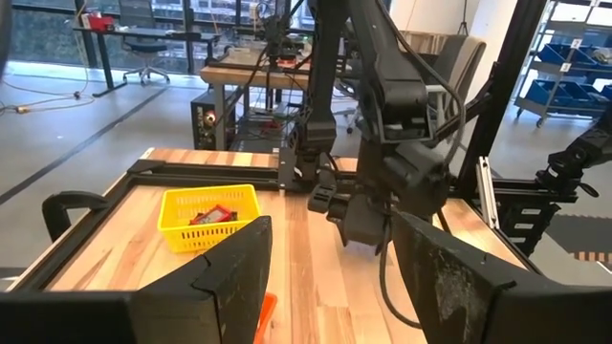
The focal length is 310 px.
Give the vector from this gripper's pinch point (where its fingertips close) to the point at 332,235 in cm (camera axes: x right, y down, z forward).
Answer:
(3.3, 8.8, 44.2)

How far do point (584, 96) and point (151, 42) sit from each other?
5466 mm

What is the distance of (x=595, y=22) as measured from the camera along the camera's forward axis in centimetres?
349.6

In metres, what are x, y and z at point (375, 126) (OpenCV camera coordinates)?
(0.079, -0.057, 0.362)

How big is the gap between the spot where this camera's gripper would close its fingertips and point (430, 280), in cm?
3.7

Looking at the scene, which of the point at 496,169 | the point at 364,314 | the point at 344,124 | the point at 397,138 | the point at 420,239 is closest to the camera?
the point at 420,239

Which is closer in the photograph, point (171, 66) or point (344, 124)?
point (344, 124)

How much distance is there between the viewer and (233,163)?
76.6 cm

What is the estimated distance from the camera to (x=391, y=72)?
1.204 ft

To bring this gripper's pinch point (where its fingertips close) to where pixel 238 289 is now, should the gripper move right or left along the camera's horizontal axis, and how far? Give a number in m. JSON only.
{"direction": "left", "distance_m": 0.026}

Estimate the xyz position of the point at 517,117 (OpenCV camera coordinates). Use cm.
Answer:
(295.9, -81.9, 432.6)

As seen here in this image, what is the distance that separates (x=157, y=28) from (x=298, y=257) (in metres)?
4.21

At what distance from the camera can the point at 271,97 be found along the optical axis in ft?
10.47

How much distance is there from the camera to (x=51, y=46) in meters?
3.95

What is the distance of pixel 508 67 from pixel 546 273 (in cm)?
163.2

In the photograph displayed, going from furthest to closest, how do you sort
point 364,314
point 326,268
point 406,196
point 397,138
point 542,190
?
point 542,190
point 326,268
point 364,314
point 397,138
point 406,196

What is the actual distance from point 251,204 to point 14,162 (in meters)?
2.70

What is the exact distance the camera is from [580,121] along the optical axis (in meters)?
4.14

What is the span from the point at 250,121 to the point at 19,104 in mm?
2592

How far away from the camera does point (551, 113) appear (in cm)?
392.2

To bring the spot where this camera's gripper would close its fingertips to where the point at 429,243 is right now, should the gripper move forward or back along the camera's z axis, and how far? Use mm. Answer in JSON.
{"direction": "back", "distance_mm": 28}

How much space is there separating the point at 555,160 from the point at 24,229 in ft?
7.72

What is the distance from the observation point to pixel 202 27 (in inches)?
145.83

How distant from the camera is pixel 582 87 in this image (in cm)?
377.9

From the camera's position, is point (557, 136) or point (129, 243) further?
point (557, 136)

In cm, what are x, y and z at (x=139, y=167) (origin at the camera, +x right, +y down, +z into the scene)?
(-36.6, -1.6, 66.9)

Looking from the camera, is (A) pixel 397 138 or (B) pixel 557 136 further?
(B) pixel 557 136
